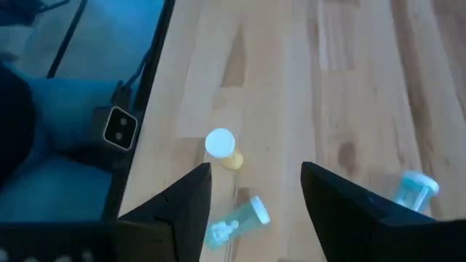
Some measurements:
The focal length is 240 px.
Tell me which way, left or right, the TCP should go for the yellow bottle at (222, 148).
In the photo, the yellow bottle at (222, 148) is found to the left of the gripper.

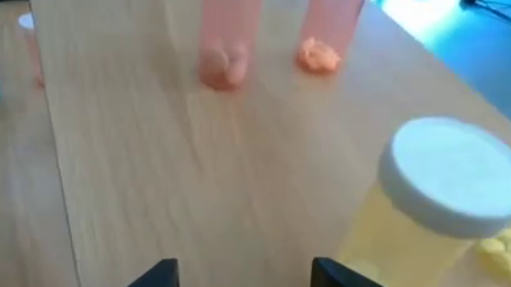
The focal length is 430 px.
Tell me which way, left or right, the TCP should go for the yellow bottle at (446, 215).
In the photo, the yellow bottle at (446, 215) is found to the right of the gripper.

